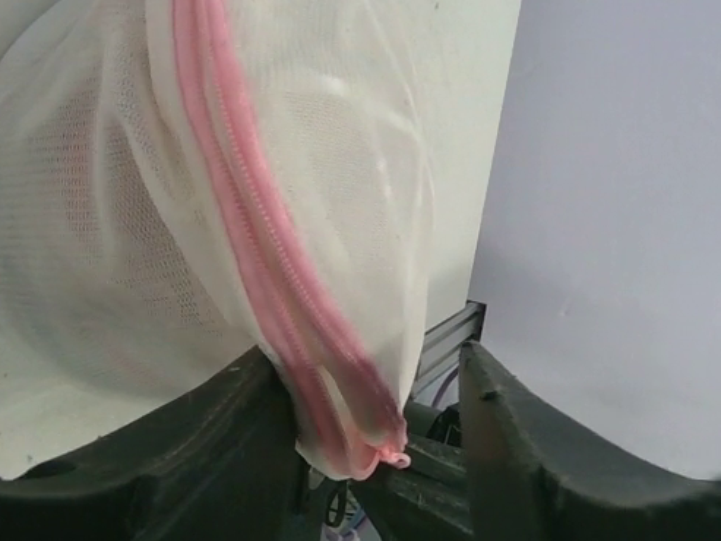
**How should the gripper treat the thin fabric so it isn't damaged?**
Grip gently and avoid snagging it.

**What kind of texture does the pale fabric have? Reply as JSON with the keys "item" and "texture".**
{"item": "pale fabric", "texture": "fine mesh with tiny holes"}

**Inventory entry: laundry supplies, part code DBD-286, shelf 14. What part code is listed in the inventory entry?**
DBD-286

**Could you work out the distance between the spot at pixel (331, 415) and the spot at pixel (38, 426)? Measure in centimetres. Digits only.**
15.9

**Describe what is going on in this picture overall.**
A close-up view shows a dark two-fingered gripper at the end of a white mesh bag with a pink strip along it. The bag lies over a pale surface, with a plain light-coloured area to the right. A metal bar and some cables can be seen behind the gripper.

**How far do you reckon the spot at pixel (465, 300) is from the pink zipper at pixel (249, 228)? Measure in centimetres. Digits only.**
60.9

